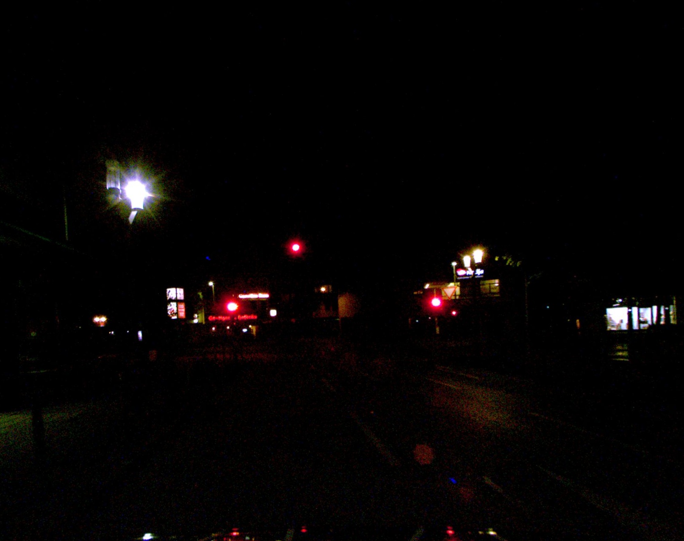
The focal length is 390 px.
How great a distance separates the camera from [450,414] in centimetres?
725

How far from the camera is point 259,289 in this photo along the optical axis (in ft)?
187

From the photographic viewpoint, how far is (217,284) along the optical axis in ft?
176

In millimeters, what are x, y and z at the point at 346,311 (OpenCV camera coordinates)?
(636, 7083, 63668)

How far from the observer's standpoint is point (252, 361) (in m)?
20.4

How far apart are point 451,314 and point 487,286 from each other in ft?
15.8

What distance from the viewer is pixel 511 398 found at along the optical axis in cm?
880

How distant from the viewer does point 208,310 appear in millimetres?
52631

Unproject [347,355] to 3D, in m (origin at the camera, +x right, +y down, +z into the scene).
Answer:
(0.32, 5.44, 24.03)

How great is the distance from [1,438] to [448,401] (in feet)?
28.1

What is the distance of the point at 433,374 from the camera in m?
13.4

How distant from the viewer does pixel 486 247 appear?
46.5 meters

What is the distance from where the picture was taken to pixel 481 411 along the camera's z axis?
756 centimetres

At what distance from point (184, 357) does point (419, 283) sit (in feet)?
102

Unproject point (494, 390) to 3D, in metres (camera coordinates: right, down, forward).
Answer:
(3.88, 3.10, 10.05)
